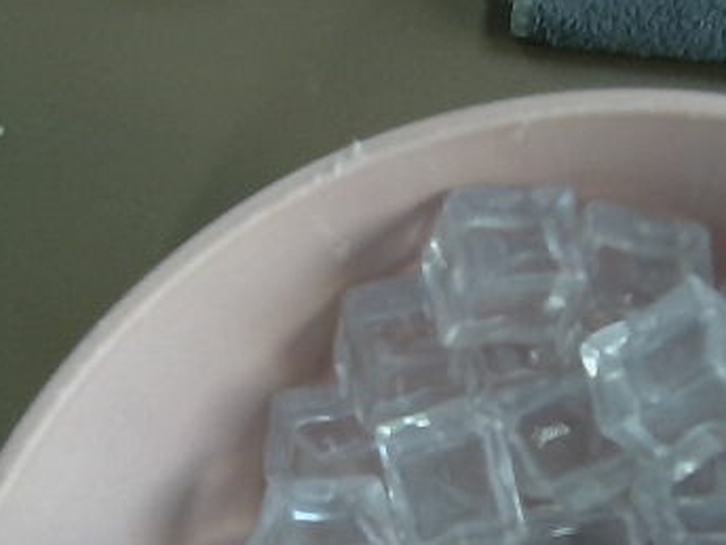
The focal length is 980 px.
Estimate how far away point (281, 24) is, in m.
0.252
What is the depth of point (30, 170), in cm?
24.6
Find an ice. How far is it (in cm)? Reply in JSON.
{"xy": [680, 370], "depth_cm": 16.2}
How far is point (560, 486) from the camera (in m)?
0.170
